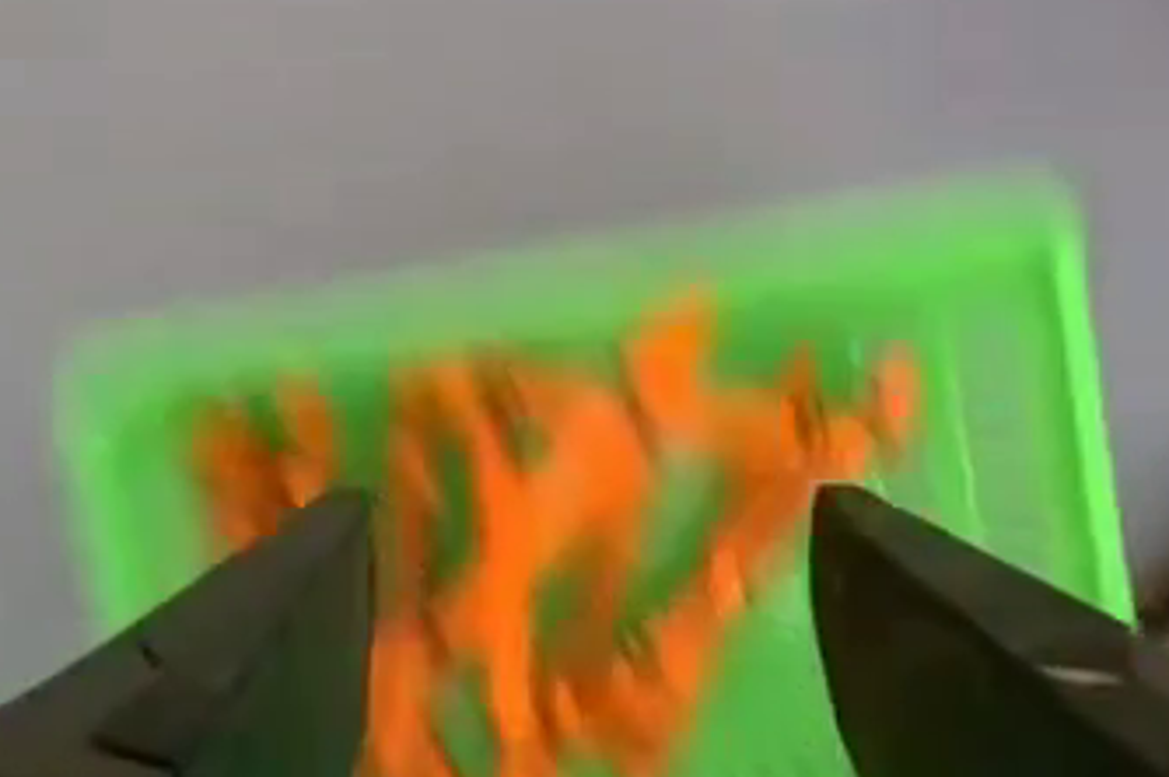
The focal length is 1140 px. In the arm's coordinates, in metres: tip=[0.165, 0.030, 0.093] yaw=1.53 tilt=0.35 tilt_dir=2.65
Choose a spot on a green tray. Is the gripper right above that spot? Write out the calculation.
Green tray: at (1027, 334)
Where the gripper would land: (482, 433)
Offset right in the image ≈ 0.084 m
Offset up in the image ≈ 0.017 m
Image right, in the arm's axes = (cos(yaw), sin(yaw)) = (cos(1.53), sin(1.53)) = (0.041, 0.999)
Image up, in the arm's axes = (-sin(yaw), cos(yaw)) = (-0.999, 0.041)
Move = offset right × image right + offset up × image up = 0.084 × (0.041, 0.999) + 0.017 × (-0.999, 0.041) = (-0.014, 0.085) m
Goal = tip + move = (0.165, 0.030) + (-0.014, 0.085) = (0.151, 0.115) m
Length of the move = √((-0.014)² + 0.085²) = 0.086 m
Lined up (within 0.02 m)? 0.086 ≥ 0.02, so no
